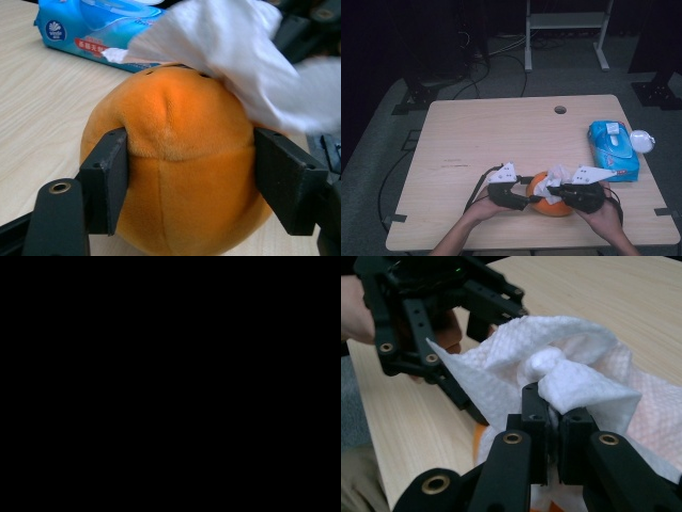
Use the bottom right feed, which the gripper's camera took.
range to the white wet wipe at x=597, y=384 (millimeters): 85
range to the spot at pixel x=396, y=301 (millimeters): 152
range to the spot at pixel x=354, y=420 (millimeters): 1086
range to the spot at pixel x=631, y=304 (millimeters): 357
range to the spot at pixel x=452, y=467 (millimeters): 210
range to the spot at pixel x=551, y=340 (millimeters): 100
